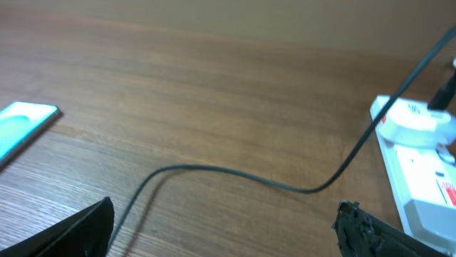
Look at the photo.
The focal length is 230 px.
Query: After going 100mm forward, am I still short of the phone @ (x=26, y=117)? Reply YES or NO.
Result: YES
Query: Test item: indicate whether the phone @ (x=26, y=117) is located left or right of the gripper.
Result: left
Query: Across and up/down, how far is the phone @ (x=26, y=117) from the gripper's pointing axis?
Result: 255mm to the left, then 37mm down
